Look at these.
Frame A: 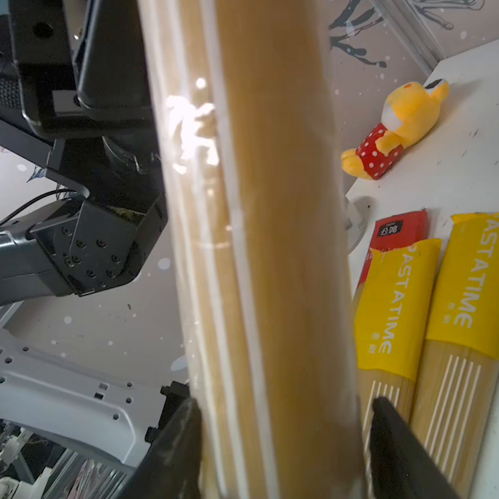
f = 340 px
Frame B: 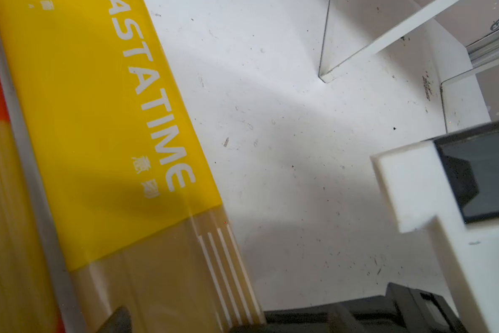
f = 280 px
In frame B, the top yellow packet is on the left.
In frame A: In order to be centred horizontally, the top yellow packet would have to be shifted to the left.
